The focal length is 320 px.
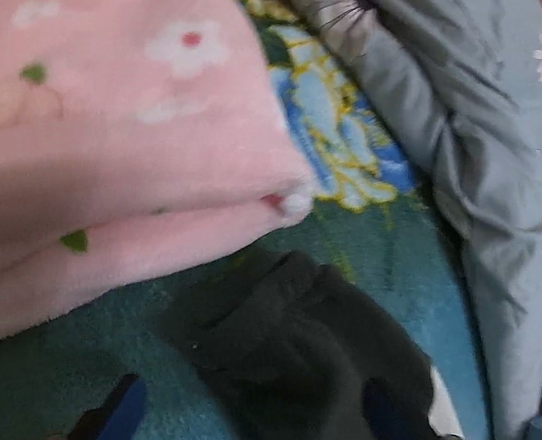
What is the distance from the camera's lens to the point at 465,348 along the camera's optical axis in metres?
0.216

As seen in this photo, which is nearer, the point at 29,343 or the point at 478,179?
the point at 29,343

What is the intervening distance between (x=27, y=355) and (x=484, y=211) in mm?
308

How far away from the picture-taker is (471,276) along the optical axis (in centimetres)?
22.5

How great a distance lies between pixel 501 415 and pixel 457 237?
7.14 inches

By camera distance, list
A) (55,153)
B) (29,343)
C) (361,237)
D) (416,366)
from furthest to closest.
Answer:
(361,237)
(416,366)
(29,343)
(55,153)

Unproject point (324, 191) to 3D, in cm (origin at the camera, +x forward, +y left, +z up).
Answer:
(20.0, -3.4, 1.9)

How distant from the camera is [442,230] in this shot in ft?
0.815

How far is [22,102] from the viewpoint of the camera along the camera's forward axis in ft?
0.238

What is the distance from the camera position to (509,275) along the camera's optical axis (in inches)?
7.85

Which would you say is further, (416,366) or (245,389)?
(416,366)

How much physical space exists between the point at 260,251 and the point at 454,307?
17.8 cm

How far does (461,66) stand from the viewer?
211 mm

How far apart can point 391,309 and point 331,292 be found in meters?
0.075

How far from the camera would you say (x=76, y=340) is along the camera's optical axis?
10.8 cm

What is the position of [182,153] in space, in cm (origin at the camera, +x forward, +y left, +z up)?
(9.7, 2.8, 2.2)

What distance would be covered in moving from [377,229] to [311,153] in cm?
6.8

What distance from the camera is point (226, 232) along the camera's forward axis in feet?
0.431

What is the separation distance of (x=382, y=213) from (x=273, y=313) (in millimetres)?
132

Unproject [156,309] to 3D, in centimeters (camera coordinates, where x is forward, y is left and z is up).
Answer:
(12.8, 5.1, -3.8)

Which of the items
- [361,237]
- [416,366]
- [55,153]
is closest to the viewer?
[55,153]

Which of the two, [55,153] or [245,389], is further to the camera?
[245,389]

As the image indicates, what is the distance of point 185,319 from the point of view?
0.132 meters
